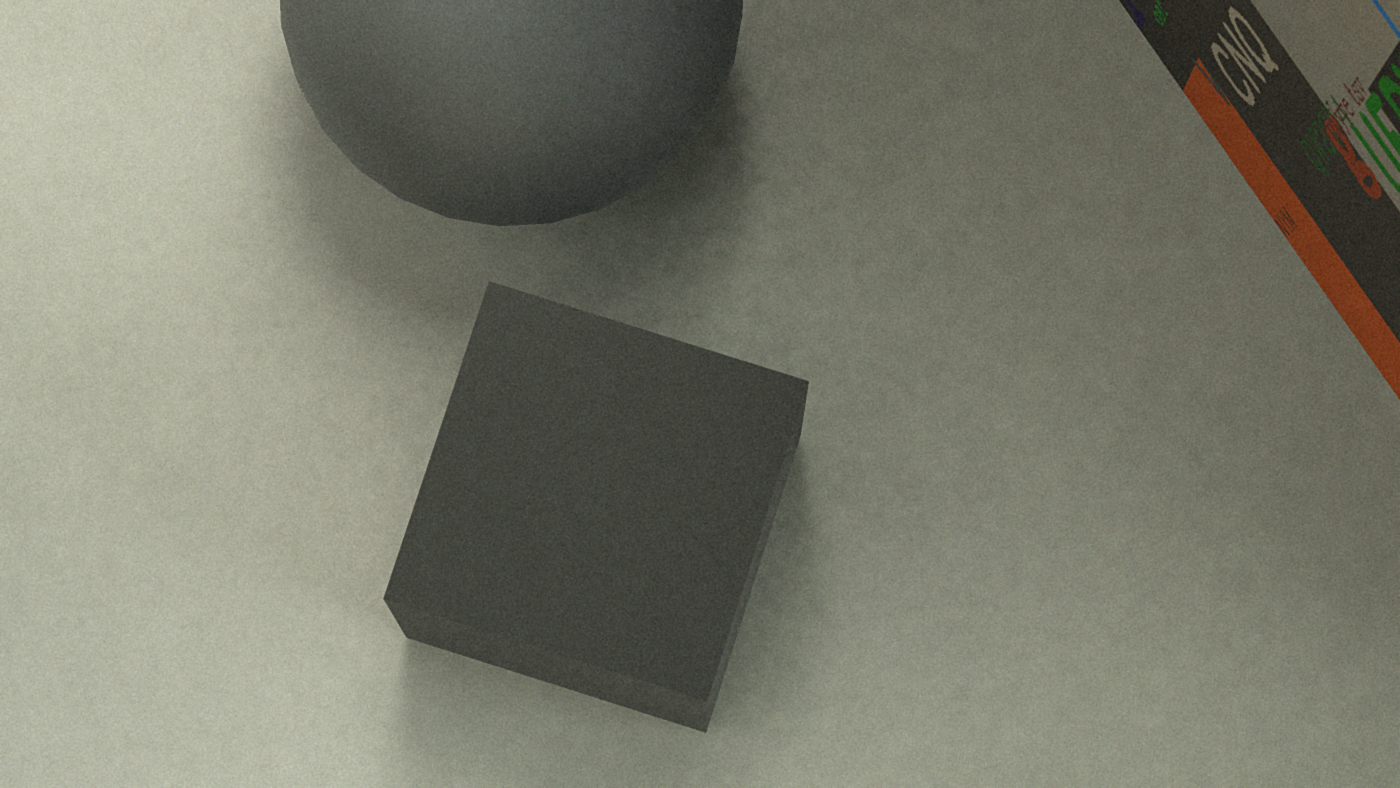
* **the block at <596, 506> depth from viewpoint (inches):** 19.1
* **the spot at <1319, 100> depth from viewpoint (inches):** 18.9
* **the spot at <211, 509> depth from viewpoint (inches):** 20.7
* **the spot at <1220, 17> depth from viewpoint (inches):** 19.6
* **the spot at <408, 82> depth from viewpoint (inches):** 19.1
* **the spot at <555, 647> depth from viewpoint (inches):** 19.0
